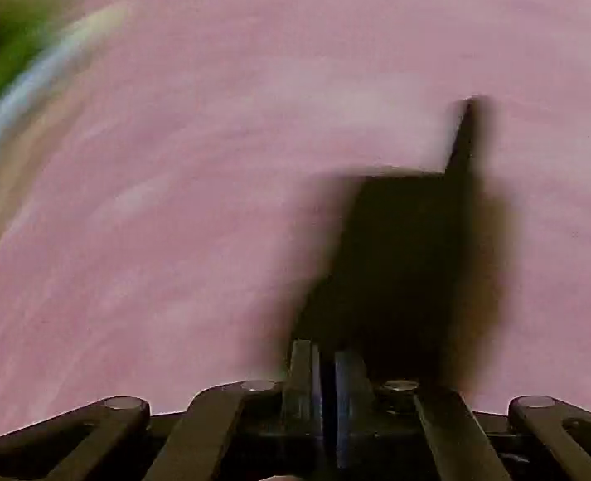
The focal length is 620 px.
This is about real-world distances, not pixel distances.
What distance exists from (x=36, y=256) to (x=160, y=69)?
0.14 meters

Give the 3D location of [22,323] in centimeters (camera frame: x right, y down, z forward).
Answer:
(-15.5, 4.8, 32.7)

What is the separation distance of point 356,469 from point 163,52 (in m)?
0.34

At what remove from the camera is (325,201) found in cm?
22.2

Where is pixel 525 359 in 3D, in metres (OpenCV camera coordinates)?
(0.059, 0.031, 0.149)

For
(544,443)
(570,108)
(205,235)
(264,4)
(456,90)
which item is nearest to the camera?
(544,443)

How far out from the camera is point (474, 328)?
0.507ft

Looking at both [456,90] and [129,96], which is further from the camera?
[129,96]

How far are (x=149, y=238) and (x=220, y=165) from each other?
0.05 metres

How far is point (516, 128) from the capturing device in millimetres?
182

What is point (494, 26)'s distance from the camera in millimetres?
204

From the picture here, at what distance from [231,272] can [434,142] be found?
0.09 metres

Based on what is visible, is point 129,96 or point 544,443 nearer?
point 544,443

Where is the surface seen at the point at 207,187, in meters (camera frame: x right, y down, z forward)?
(-0.039, -0.024, 0.273)

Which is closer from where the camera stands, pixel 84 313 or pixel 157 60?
pixel 84 313

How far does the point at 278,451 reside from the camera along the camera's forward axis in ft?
0.28

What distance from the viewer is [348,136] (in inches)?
9.05

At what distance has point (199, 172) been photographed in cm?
28.3

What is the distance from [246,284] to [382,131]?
0.07 meters

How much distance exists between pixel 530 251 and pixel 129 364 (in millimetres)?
168

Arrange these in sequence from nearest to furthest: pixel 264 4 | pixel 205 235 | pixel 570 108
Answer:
pixel 570 108, pixel 205 235, pixel 264 4

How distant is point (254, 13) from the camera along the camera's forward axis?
1.050 feet

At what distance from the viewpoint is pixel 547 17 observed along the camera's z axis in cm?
19.1
